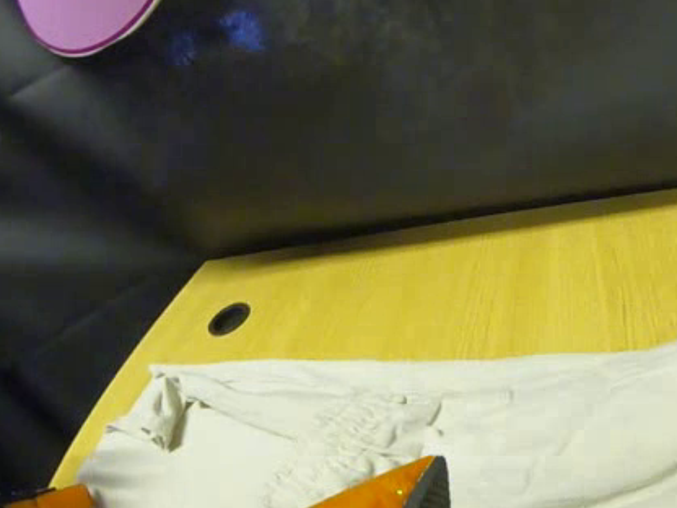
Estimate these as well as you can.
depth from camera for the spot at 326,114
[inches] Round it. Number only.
18
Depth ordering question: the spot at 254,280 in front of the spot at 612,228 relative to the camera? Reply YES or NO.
NO.
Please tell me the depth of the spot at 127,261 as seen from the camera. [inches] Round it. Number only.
27
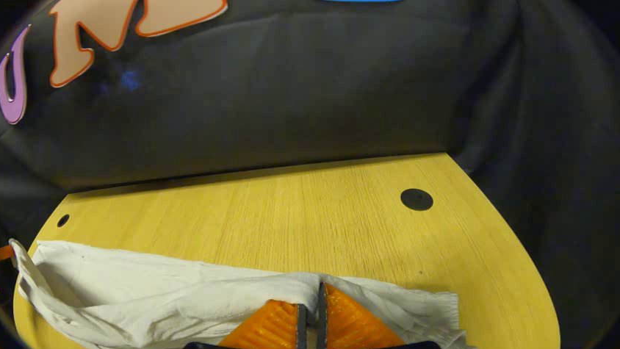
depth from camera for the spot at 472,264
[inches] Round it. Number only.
9
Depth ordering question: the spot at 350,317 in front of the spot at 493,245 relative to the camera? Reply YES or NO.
YES.
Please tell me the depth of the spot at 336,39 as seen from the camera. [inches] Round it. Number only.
12
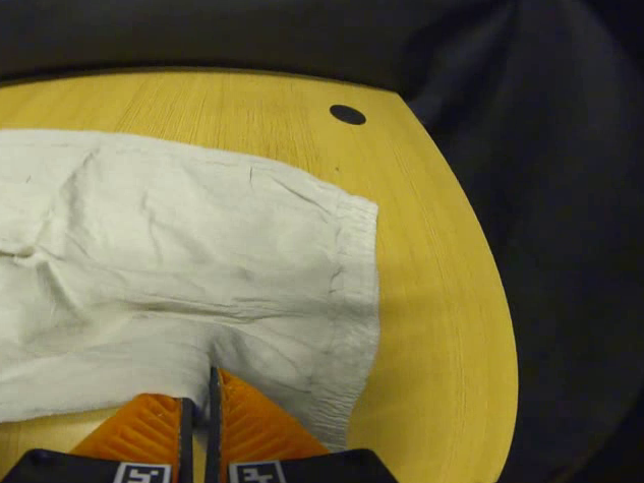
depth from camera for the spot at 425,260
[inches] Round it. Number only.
13
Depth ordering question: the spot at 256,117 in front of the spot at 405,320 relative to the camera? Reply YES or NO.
NO.
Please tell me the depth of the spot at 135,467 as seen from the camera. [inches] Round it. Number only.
2
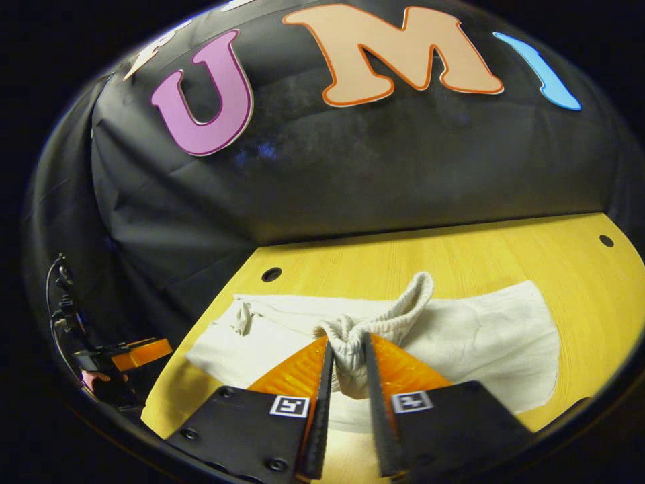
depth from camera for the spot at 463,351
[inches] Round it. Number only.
6
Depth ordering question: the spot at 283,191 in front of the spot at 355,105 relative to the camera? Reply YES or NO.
NO.
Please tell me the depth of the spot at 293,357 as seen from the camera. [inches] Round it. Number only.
4
